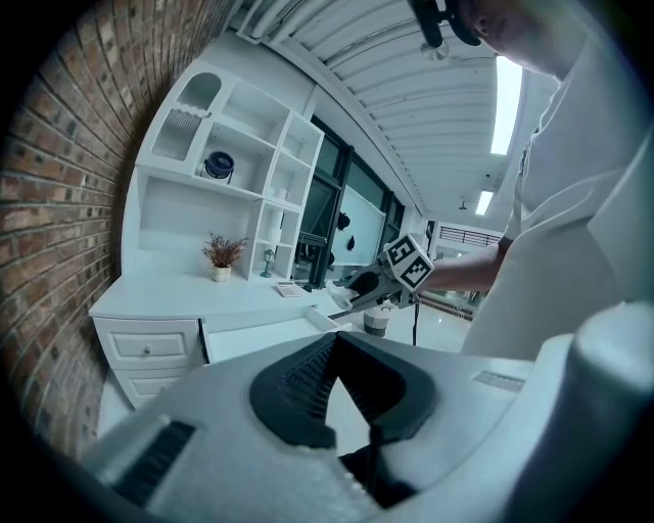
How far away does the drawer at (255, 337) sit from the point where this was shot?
59 cm

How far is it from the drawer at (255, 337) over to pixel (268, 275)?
50 cm

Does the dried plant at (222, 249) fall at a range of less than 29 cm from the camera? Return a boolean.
False

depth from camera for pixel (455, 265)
29 cm

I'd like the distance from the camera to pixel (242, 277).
91 cm

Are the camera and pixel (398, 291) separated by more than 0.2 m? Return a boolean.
True

